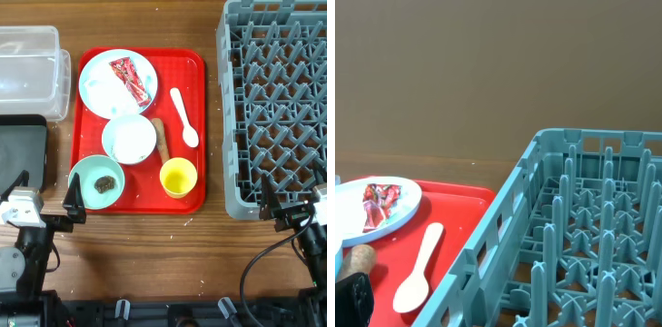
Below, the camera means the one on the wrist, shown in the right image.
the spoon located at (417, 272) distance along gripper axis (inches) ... 8
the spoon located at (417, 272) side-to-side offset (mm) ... left: 121
